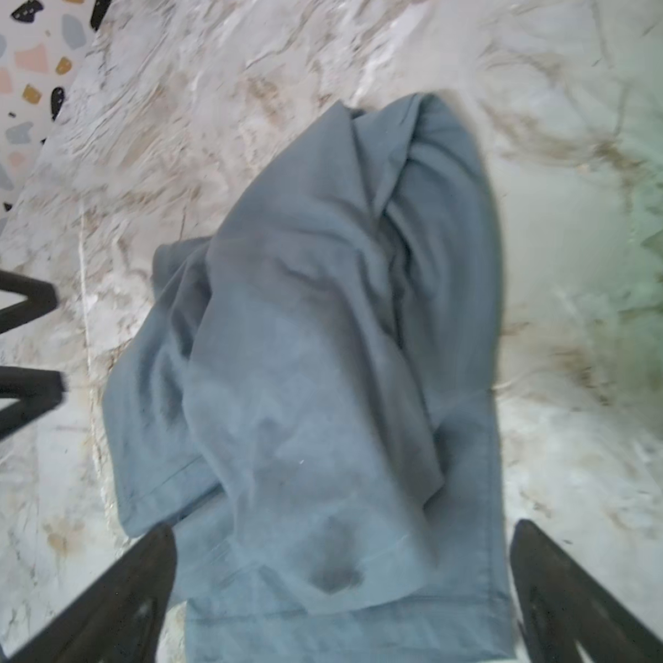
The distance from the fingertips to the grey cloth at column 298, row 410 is 9.5 cm.
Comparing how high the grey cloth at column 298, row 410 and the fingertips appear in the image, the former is higher.
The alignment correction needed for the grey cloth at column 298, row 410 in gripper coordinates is 2.1 cm left and 3.1 cm down.
